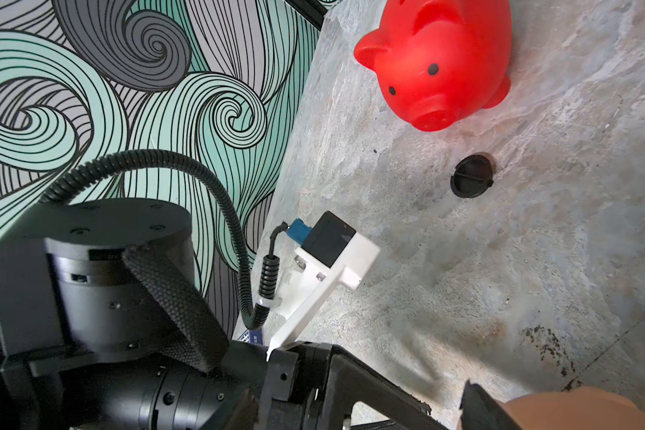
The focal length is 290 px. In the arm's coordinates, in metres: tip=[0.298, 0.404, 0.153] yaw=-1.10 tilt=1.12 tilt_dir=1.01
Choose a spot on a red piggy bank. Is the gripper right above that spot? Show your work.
Red piggy bank: pixel (435, 51)
Where the gripper would land: (515, 388)
Error right in the image ≈ 0.020 m, ignoring height (the point only appears left of the landing spot because of the viewpoint)
Error up in the image ≈ 0.196 m
Image right, in the arm's axes = (cos(yaw), sin(yaw)) = (cos(-1.10), sin(-1.10)) = (0.454, -0.891)
Image up, in the arm's axes = (-sin(yaw), cos(yaw)) = (0.891, 0.454)
Move = error right × image right + error up × image up = 0.020 × (0.454, -0.891) + 0.196 × (0.891, 0.454) = (0.184, 0.071) m
Target = tip + move = (0.298, 0.404) + (0.184, 0.071) = (0.482, 0.475) m
Length of the move = √(0.184² + 0.071²) = 0.197 m
Lined up (within 0.02 m)? 0.197 ≥ 0.02, so no
